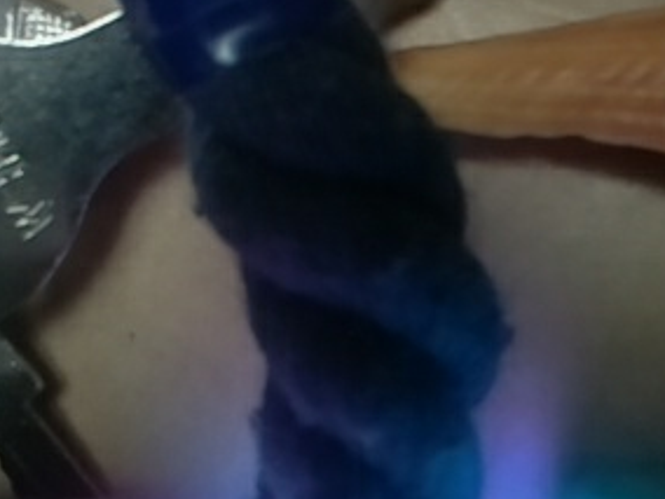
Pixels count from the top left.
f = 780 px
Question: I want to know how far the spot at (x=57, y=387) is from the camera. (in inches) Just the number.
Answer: 3

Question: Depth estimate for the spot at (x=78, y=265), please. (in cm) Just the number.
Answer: 7

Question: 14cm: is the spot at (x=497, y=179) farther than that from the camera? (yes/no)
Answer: No.

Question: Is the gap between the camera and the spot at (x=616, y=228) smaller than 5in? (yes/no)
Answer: Yes.

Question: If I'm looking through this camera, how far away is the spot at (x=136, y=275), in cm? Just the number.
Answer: 7

